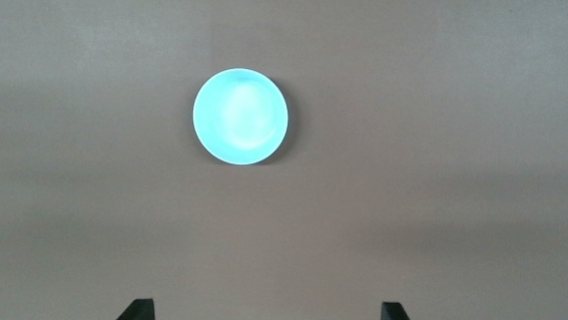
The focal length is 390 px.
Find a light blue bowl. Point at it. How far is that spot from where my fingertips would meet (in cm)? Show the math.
Where the fingertips would meet: pixel (271, 310), depth ≈ 16.4 cm
Light blue bowl: pixel (239, 116), depth ≈ 52.6 cm
Forward = object depth - fingertip depth = 52.6 - 16.4 = 36.2 cm
Right of the fingertips ≈ -6.7 cm
Down from the fingertips ≈ -13.0 cm
Straight-line distance = √(forward² + right² + down²) = √(36.2² + (-6.7)² + (-13.0)²) = 39.0 cm
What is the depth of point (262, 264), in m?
0.572
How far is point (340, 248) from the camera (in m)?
0.562
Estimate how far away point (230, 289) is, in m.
0.583
